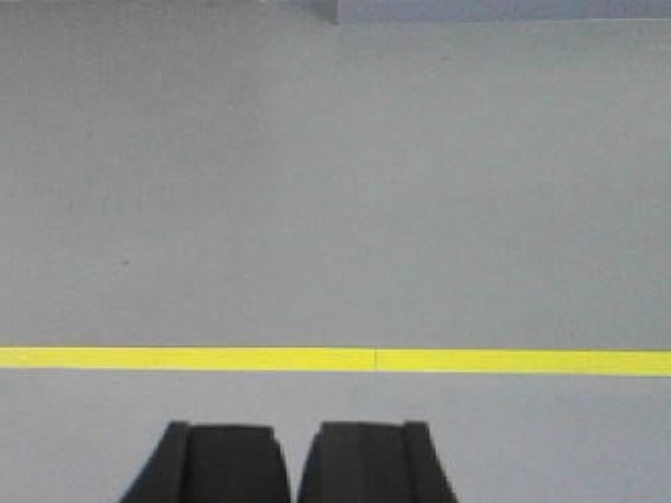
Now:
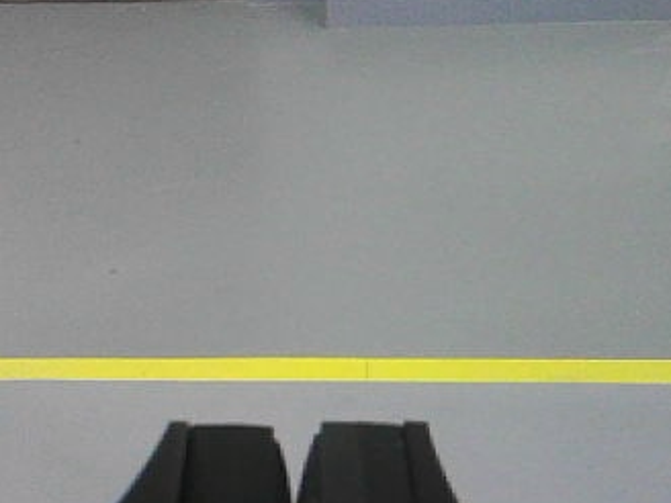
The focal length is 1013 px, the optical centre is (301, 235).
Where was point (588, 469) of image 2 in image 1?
[594, 458]
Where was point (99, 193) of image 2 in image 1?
[111, 186]
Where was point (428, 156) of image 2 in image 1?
[437, 151]
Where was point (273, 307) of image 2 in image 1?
[283, 299]
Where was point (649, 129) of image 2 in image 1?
[657, 126]
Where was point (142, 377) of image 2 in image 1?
[154, 366]
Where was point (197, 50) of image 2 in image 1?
[208, 46]
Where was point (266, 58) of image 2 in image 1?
[277, 54]
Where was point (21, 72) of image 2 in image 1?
[34, 68]
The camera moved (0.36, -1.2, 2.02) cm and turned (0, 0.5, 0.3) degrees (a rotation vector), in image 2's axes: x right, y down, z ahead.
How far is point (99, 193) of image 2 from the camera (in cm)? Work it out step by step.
Same point in image 1: (111, 186)
Lens distortion: small
With the camera's turn undone = (111, 186) rotated by (0, -0.5, -0.3) degrees = (102, 187)
Disparity in y = 187 − 193 = -6 px, too small to triangulate
Estimated depth ≈ 203.0 cm
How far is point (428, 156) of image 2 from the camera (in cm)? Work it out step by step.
Same point in image 1: (437, 151)
Lens distortion: small
With the camera's turn undone = (437, 151) rotated by (0, -0.5, -0.3) degrees = (428, 150)
Disparity in y = 150 − 156 = -6 px, too small to triangulate
Estimated depth ≈ 209.1 cm
